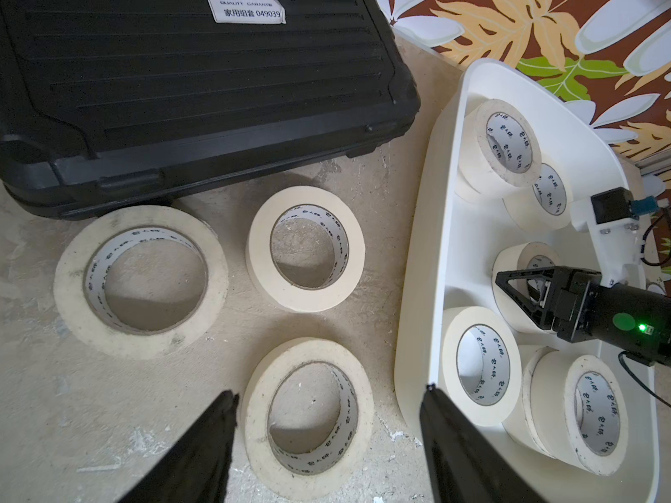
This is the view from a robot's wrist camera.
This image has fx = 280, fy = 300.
How far should you strafe to line up with the black case near (180, 99)?
Options: 0.118 meters left | 0.118 meters right
Answer: 0.118 meters left
How far should you strafe to line up with the small green light near (641, 326)?
Options: 0.271 meters right | 0.271 meters left
Answer: 0.271 meters right
How far is the small green light near (641, 326) beyond where the jaws currently end, along the gripper axis?
Options: 0.130 meters | 0.061 meters
Answer: 0.130 meters
Wrist camera view: which way, up or down, to aim the gripper at the black case near (180, 99)?
Options: down | up
Answer: up
How far is the black case near (180, 99) beyond where the jaws currently end, along the gripper axis?
Options: 0.177 meters | 1.010 meters | 0.565 meters | 0.316 meters
Answer: 0.177 meters
